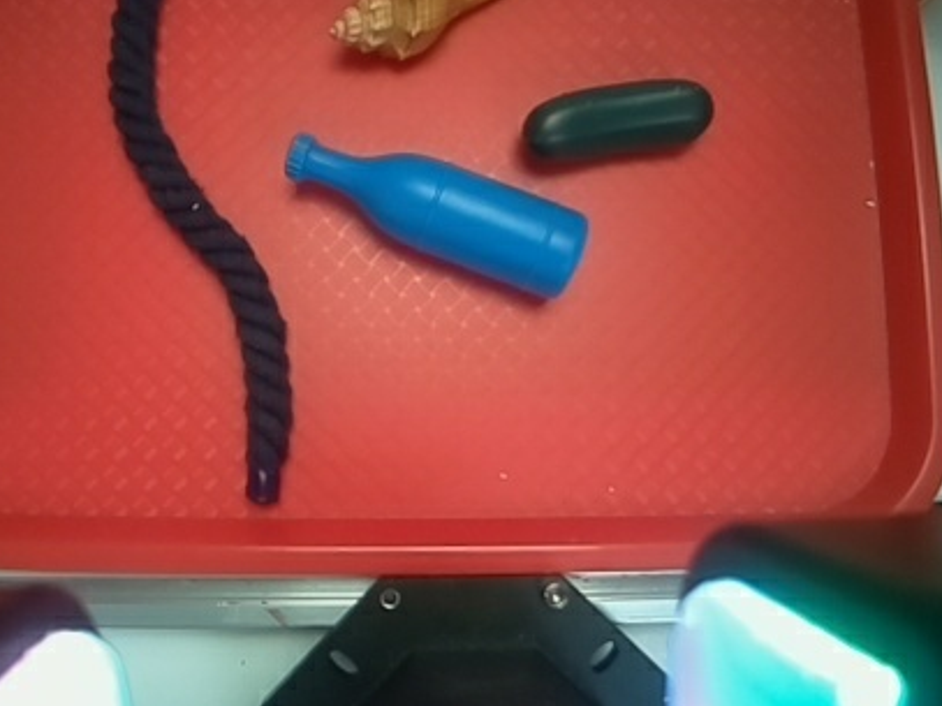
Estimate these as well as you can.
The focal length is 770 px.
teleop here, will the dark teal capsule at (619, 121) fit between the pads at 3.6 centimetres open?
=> yes
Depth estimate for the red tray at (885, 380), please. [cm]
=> 29.5 centimetres
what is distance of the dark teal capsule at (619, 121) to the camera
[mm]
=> 280 millimetres
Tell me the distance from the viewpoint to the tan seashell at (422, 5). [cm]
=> 27.1 centimetres
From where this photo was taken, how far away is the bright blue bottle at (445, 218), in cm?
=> 27.0 centimetres
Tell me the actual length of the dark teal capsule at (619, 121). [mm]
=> 72 millimetres
